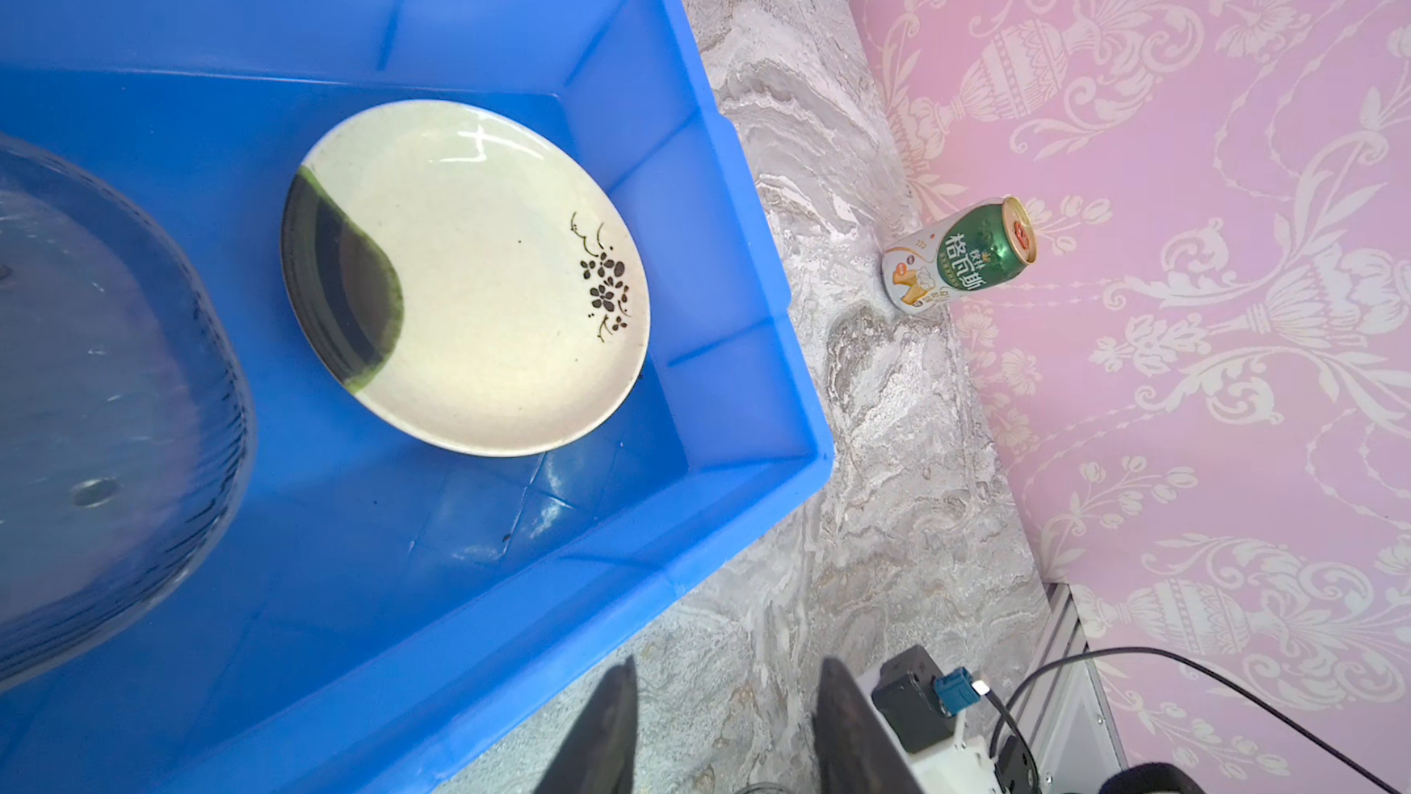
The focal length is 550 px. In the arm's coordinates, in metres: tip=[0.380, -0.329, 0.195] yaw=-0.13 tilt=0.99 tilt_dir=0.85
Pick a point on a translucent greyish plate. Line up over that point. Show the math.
Translucent greyish plate: pixel (85, 405)
Where the gripper would land: (507, 634)
Offset right in the image ≈ -0.109 m
Offset up in the image ≈ 0.062 m
Image right, in the arm's axes = (cos(yaw), sin(yaw)) = (cos(-0.13), sin(-0.13)) = (0.992, -0.130)
Image up, in the arm's axes = (-sin(yaw), cos(yaw)) = (0.130, 0.992)
Move = offset right · image right + offset up · image up = -0.109 · (0.992, -0.130) + 0.062 · (0.130, 0.992) = (-0.100, 0.076) m
New position = tip + move = (0.380, -0.329) + (-0.100, 0.076) = (0.280, -0.253) m
Distance to move = √((-0.100)² + 0.076²) = 0.126 m
Lined up before the move (within 0.02 m)? 0.126 ≥ 0.02, so no
